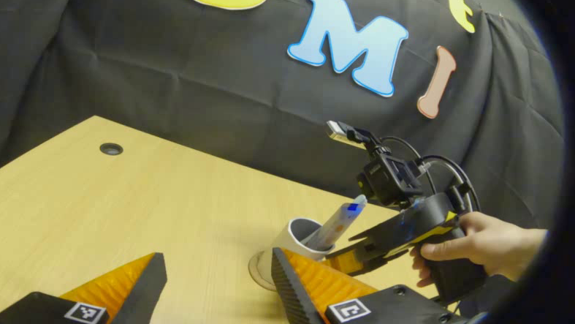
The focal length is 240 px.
the spot at x=111, y=193 observed depth (m)	0.38
the spot at x=41, y=130 range from camera (m)	0.57
the spot at x=111, y=193 distance from the spot at x=215, y=205 (m)	0.24
the spot at x=263, y=242 vs the spot at x=68, y=273 nearer	spot at x=68, y=273
the spot at x=237, y=37 distance from viewpoint (m)	0.67
the spot at x=163, y=193 depth (m)	0.47
the spot at x=215, y=205 z distance from camera (m)	0.53
